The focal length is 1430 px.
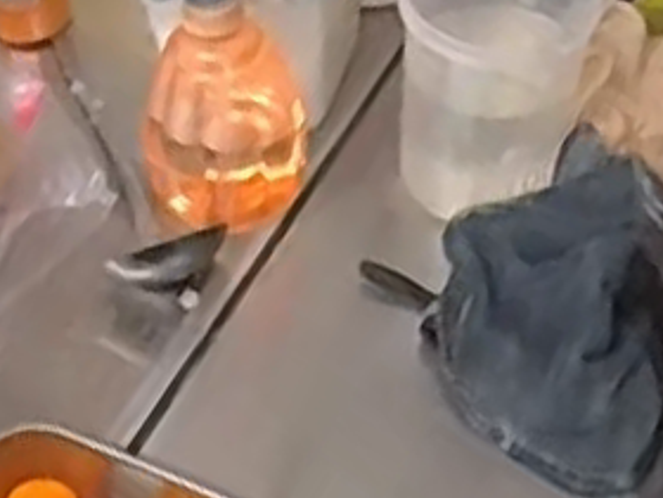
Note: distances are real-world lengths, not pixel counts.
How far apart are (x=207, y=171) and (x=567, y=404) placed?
226mm

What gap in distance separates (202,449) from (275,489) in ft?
0.135

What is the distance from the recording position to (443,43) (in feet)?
2.352

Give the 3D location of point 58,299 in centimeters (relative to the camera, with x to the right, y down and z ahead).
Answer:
(-14.4, 2.7, 75.0)

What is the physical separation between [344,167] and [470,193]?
8.3cm

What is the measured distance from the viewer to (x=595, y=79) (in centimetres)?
77.1

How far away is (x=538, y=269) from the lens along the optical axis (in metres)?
0.695

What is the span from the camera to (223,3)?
69.3 cm

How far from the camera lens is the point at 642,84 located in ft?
2.560

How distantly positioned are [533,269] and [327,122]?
18.1 centimetres

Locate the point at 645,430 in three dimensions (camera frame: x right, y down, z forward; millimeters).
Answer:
(145, 83, 686)

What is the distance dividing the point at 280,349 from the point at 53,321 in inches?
4.70

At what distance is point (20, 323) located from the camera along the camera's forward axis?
73.9 centimetres

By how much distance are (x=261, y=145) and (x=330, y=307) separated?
92 mm

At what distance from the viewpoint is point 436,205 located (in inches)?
30.73

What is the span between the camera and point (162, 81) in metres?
0.718

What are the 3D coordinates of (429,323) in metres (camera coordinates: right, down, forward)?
(0.048, 0.037, 0.722)

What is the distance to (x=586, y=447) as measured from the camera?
0.685 m
